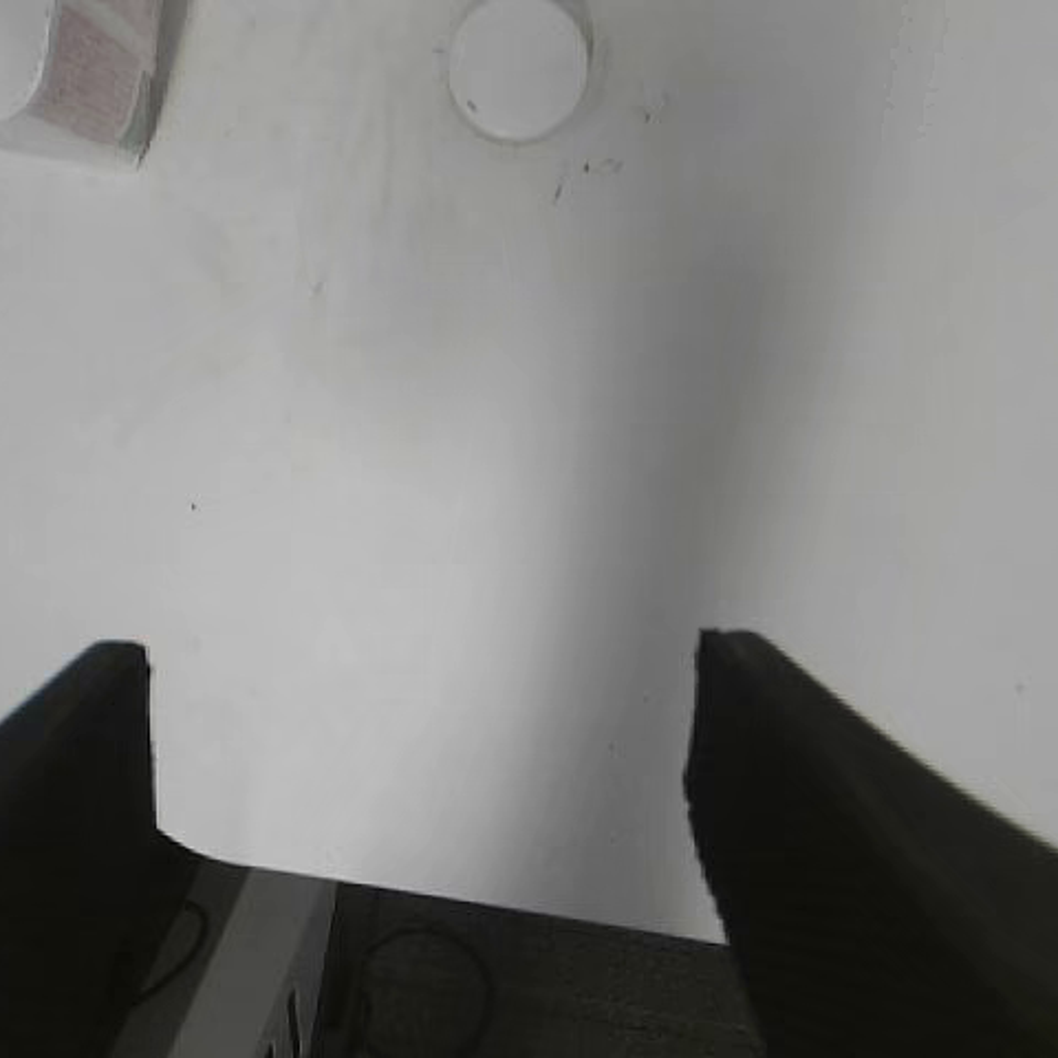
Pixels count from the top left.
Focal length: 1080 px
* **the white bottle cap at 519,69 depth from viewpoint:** 0.304 m
